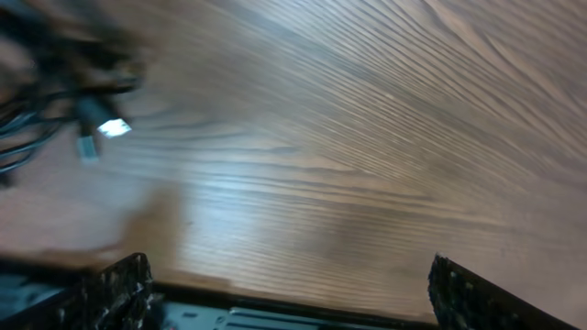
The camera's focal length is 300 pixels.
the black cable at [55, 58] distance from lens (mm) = 214
